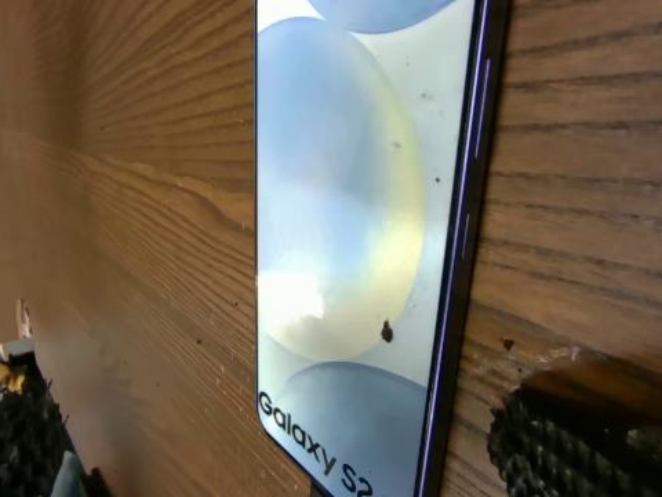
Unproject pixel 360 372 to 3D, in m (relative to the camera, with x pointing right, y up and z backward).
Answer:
(0.008, -0.033, -0.122)

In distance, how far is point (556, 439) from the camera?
81 millimetres

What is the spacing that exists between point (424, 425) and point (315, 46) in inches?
3.85

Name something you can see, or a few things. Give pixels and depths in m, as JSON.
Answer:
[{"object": "phone", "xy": [350, 236], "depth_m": 0.116}]

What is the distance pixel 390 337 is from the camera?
111mm

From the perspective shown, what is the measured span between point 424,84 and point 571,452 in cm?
7.1

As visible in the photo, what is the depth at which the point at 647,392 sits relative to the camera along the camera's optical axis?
8.2cm

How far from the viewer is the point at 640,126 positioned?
3.01 inches

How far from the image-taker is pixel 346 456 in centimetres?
13.2

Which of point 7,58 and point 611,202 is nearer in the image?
point 611,202

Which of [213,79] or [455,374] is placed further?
[213,79]

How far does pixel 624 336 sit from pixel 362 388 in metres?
0.063

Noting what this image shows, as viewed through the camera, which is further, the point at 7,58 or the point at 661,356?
the point at 7,58

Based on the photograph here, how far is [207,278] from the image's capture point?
0.199 metres

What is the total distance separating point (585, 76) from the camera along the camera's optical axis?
0.081 metres

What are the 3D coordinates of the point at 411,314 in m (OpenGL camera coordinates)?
(0.018, -0.015, -0.105)

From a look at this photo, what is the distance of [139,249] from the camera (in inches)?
10.15

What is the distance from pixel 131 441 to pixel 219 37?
323mm
